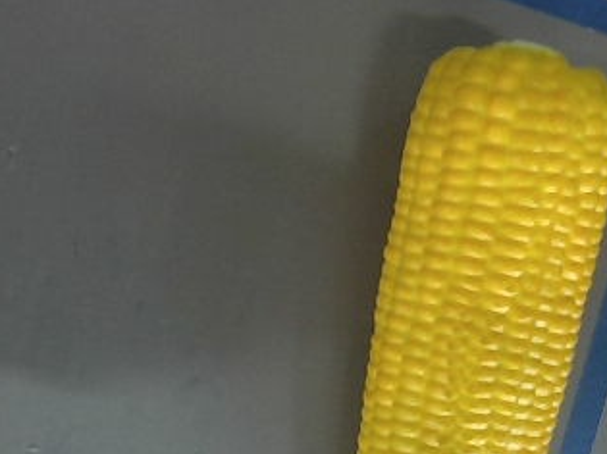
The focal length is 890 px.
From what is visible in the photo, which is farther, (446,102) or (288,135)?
(288,135)

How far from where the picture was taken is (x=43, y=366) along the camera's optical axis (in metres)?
0.228

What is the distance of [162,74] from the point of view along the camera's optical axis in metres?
0.229

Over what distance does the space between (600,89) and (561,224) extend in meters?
0.034

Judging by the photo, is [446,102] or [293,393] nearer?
[446,102]

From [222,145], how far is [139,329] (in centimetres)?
5.3

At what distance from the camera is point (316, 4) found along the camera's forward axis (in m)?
0.235

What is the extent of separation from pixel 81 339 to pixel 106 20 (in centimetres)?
8.1

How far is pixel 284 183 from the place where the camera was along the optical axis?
23.8 cm

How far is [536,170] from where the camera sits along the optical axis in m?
0.202

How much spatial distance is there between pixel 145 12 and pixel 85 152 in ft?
0.125

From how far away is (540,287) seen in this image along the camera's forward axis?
0.205 meters

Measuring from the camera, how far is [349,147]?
0.241 m

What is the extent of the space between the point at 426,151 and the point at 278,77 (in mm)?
47

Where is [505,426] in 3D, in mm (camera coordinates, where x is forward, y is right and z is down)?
(207, 48, 47)

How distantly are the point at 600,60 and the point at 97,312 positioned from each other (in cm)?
15.6

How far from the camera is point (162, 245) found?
232 millimetres

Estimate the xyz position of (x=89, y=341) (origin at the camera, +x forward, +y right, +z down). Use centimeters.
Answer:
(23.0, -5.5, 3.0)

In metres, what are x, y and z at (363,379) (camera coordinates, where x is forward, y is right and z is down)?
(0.248, 0.017, 0.043)

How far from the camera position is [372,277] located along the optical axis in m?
0.245
